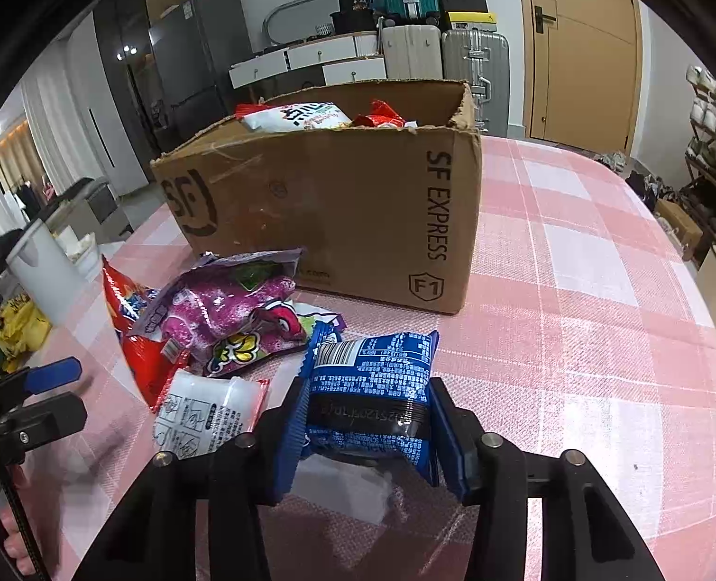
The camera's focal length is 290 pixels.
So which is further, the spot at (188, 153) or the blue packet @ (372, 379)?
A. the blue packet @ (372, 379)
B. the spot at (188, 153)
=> B.
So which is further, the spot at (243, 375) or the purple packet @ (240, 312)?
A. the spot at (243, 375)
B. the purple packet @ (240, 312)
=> A.
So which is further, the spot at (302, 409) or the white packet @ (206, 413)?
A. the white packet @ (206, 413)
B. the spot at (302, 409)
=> A.
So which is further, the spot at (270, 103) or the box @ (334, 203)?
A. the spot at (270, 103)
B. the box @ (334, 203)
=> A.
